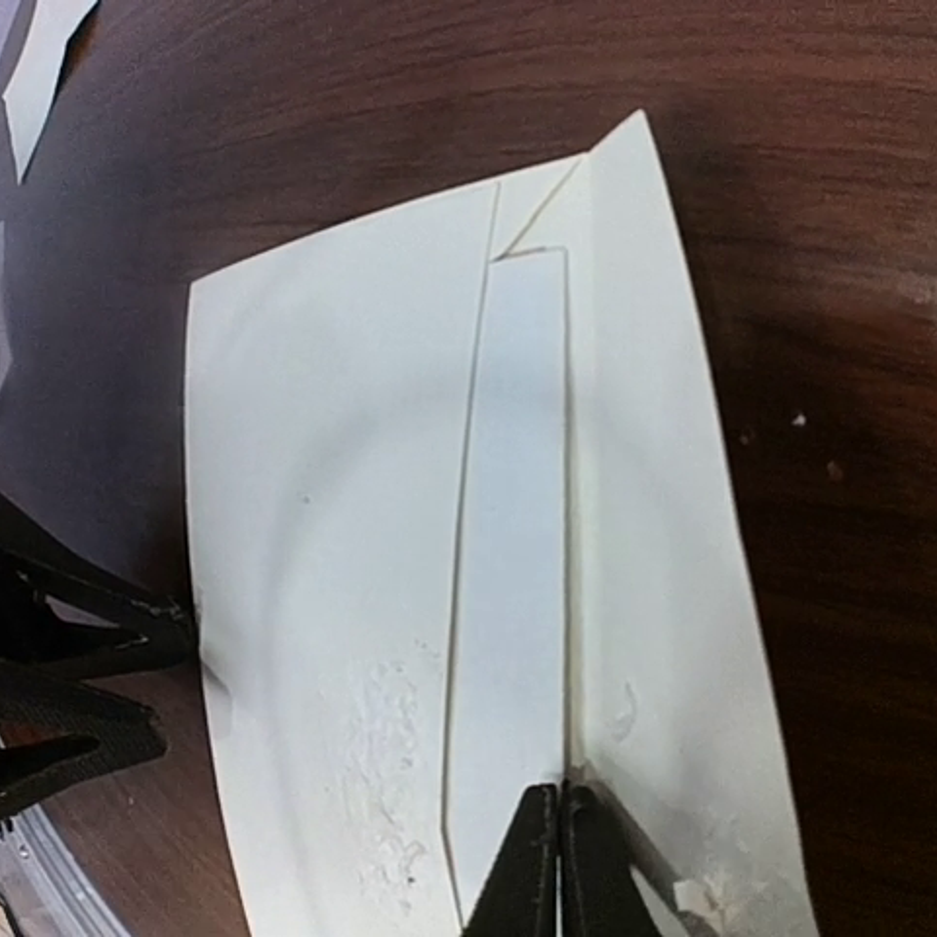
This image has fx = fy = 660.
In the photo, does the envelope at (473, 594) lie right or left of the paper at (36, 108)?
Right
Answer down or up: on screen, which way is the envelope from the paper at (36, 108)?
Down
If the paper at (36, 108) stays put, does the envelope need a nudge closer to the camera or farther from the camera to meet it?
Farther
